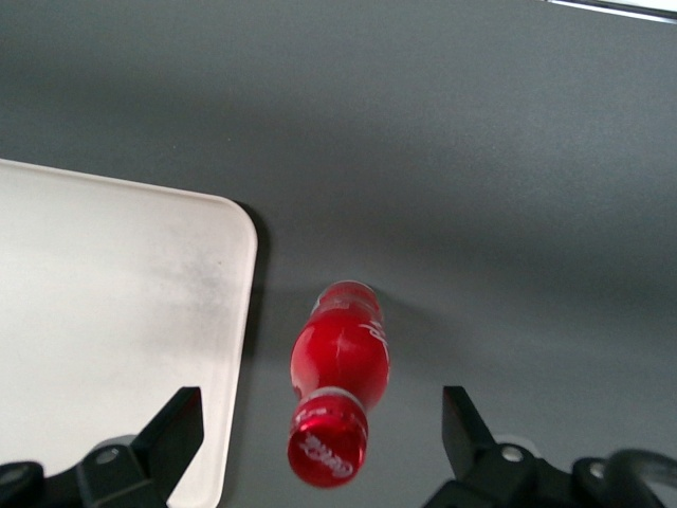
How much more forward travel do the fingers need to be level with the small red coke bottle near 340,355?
~2.7 centimeters

